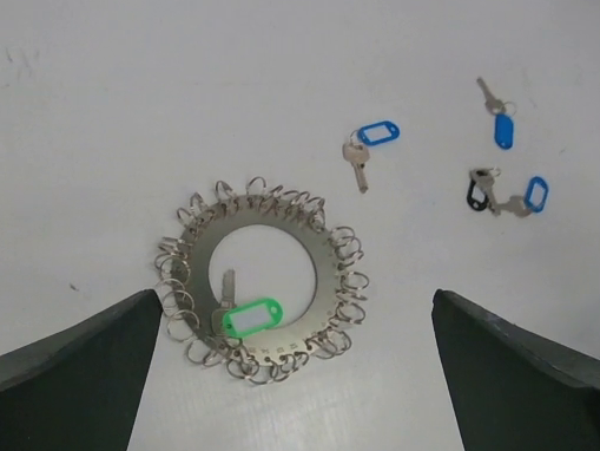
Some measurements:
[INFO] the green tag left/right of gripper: Left
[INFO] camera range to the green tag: 35 centimeters
